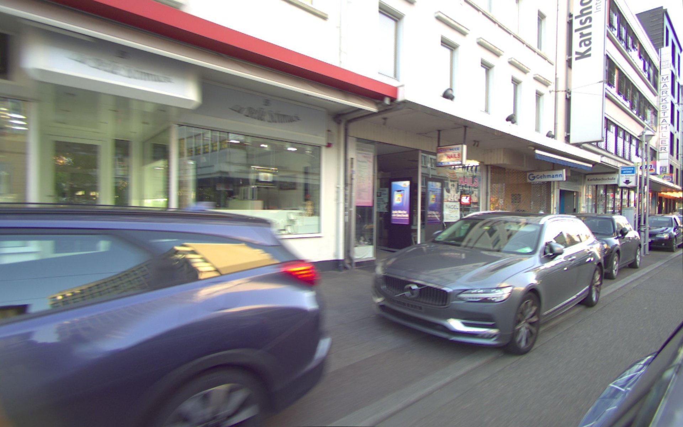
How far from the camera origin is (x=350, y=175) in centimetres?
805

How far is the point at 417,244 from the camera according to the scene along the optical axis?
5.05m

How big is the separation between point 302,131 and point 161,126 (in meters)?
2.50

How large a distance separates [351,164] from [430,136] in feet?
10.4

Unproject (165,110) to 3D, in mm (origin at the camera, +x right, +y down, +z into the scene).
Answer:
(-2438, -1348, 5026)

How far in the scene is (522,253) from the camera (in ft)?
13.9

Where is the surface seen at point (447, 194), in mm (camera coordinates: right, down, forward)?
(3364, -429, 10779)

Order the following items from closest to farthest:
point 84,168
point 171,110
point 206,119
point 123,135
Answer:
1. point 171,110
2. point 206,119
3. point 123,135
4. point 84,168

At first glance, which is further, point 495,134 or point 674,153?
point 674,153

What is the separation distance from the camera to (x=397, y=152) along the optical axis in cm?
1066

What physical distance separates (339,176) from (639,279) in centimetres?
707

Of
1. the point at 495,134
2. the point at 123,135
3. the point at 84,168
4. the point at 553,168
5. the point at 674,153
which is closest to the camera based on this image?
the point at 123,135

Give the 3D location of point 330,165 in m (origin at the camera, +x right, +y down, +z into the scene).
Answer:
(-0.15, -0.92, 7.75)

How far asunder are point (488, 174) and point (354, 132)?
6.27 m

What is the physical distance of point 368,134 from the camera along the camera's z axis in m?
8.39

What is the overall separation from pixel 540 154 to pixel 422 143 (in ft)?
13.4

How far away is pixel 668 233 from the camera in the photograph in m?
13.9

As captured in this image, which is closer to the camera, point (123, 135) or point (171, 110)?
point (171, 110)

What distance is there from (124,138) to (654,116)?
145 feet

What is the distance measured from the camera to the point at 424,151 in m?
10.3

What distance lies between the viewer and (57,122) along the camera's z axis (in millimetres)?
6487

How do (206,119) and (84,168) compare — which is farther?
(84,168)

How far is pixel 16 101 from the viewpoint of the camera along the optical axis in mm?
4673
